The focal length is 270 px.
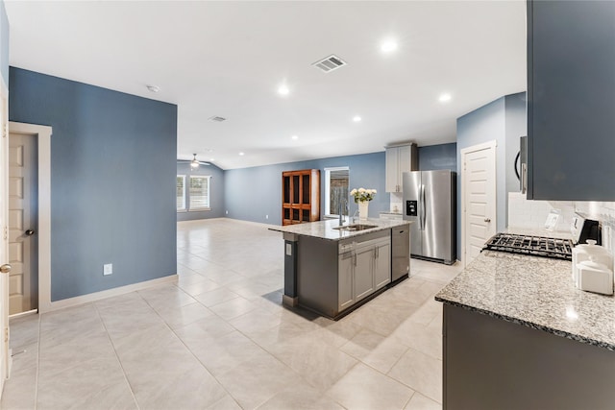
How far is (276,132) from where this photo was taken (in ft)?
19.4

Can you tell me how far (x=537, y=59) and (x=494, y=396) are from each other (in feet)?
4.22

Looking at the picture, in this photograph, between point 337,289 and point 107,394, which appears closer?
point 107,394

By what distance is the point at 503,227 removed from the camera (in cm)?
381

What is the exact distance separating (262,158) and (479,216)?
23.6 feet

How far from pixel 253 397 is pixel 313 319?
114cm

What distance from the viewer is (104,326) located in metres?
2.63

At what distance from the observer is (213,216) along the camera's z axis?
39.0 feet

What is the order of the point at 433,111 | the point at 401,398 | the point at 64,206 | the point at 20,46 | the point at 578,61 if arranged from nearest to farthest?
1. the point at 578,61
2. the point at 401,398
3. the point at 20,46
4. the point at 64,206
5. the point at 433,111

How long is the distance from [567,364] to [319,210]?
7.67 meters

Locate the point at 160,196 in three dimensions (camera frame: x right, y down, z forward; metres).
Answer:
(-2.08, -0.12, 3.79)

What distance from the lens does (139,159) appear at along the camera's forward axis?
358cm

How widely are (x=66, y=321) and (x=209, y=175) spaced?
9375 mm

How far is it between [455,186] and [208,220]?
9.71 meters

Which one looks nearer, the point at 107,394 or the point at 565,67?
the point at 565,67

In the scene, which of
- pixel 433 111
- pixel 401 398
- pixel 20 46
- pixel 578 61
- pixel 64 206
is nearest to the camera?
pixel 578 61

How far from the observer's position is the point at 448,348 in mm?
1133

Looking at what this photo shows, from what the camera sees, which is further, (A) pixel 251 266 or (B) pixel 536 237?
(A) pixel 251 266

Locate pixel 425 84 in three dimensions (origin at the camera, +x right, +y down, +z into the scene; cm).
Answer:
(144, -146, 325)

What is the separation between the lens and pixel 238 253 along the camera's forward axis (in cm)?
579

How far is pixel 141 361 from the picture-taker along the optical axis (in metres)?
2.11

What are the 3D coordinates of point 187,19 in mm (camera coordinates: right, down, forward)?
(-911, -1412, 2031)

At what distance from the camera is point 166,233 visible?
12.6 feet
